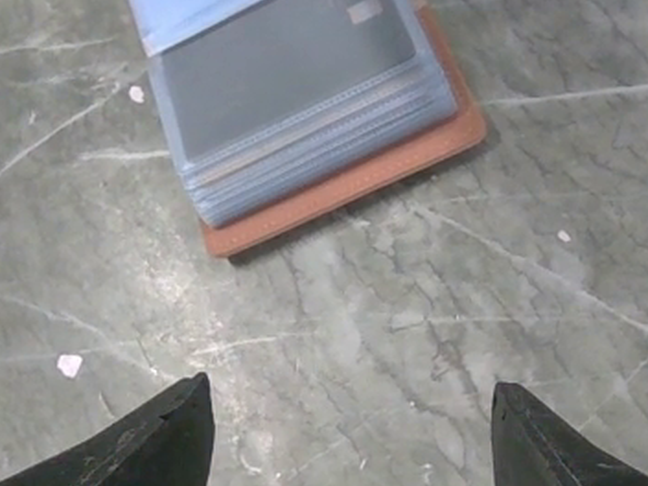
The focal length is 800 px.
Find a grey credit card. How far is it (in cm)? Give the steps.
Pixel: (321, 37)
Edge pixels: (175, 110), (393, 1)
Size in the image = sqrt((393 - 175)^2 + (110 - 1)^2) = 244 px
Actual size: about 8.4 cm
Depth = focal length * actual size / size in the image = 800 * 8.4 / 244 = 27.5 cm
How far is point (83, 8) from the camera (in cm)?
32.4
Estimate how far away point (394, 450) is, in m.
0.26
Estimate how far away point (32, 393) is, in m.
0.29
